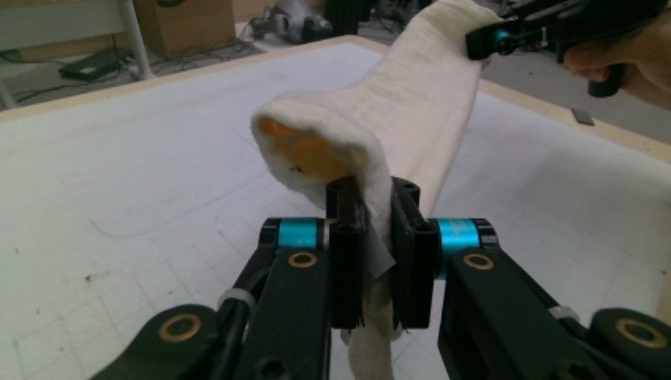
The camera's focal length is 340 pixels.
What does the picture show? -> A black gripper with teal parts pinches a cream cloth item over a white table, while a hand-held gripper holds its other end.
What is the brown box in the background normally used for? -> Storing or shipping things
Estimate the distance that separates the white mat at (143,173) and point (22,274). Report lengths in inches. -> about 4.3 inches
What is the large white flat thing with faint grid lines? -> A tabletop or work surface
